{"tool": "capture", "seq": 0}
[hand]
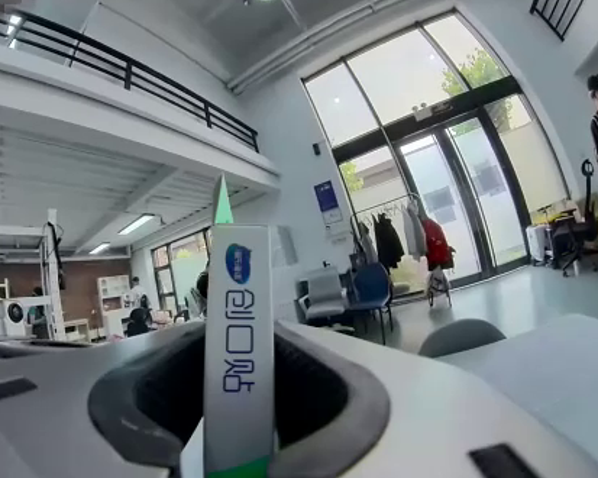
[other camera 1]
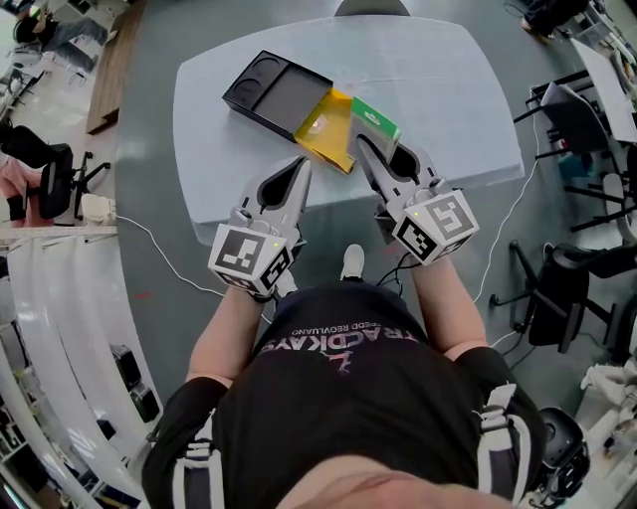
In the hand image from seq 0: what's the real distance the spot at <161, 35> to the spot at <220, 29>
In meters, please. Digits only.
1.34
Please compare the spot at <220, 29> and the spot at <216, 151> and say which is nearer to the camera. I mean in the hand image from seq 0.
spot at <216, 151>
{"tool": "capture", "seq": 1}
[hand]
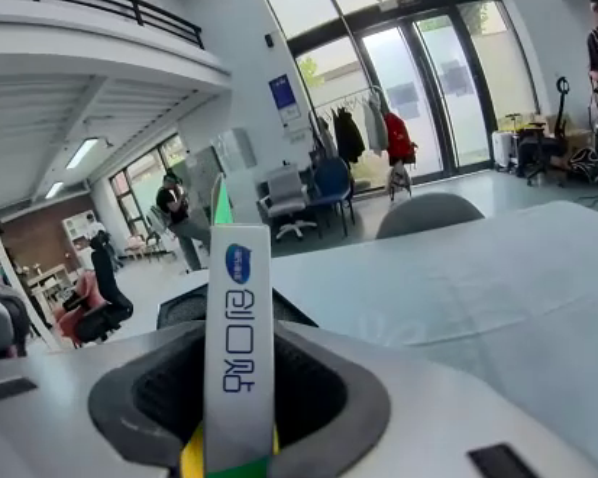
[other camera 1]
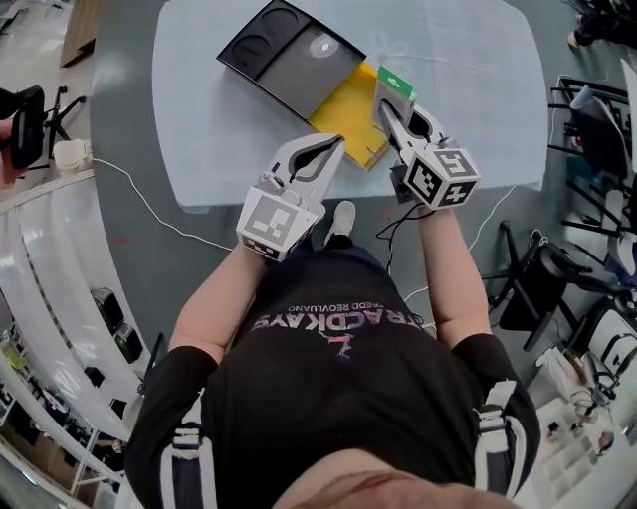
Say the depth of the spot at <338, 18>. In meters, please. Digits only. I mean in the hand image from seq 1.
2.35
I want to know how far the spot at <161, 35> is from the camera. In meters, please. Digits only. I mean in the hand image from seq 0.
2.19
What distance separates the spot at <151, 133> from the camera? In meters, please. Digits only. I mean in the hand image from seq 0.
1.57
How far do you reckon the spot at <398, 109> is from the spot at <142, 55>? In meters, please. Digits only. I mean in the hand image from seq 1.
3.33
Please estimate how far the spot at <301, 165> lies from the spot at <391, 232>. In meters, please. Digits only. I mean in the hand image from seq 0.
1.77
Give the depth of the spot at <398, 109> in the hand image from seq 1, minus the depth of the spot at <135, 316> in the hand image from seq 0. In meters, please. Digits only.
1.12
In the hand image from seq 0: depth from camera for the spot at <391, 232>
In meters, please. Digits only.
3.22
